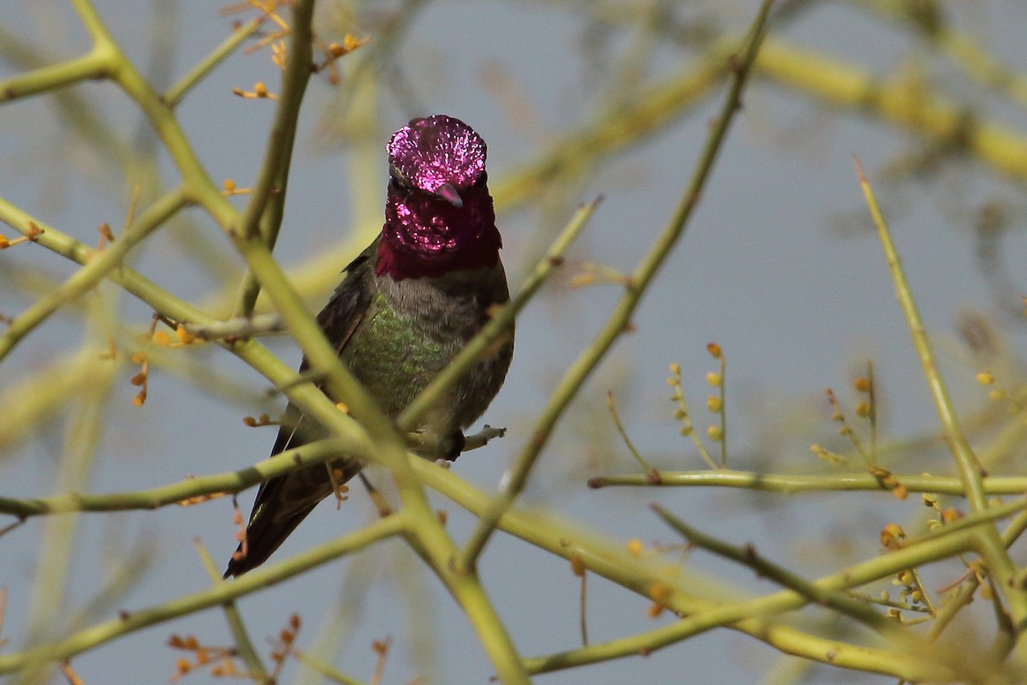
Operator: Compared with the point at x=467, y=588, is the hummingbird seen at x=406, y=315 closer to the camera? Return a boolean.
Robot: False
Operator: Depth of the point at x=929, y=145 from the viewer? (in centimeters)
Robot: 51.2cm
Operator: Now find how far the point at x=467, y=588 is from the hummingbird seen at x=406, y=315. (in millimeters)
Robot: 148mm
